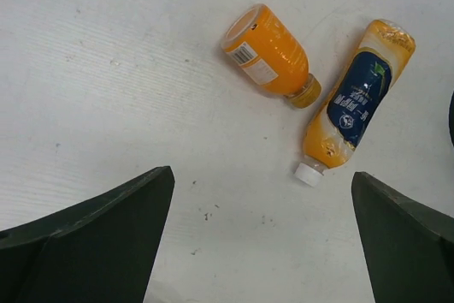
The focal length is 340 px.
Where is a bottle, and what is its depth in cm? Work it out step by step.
Pixel: (386, 48)
Endpoints: (305, 182), (398, 26)
Size in the image = √((398 − 305)² + (182 − 26)²) = 182 px
Physical size ≈ 21.5 cm
Distance from the camera = focal length × physical size / size in the image = 340 × 21.5 / 182 = 40.2 cm
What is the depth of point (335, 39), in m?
0.43
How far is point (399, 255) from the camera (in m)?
0.10
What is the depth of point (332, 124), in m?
0.38
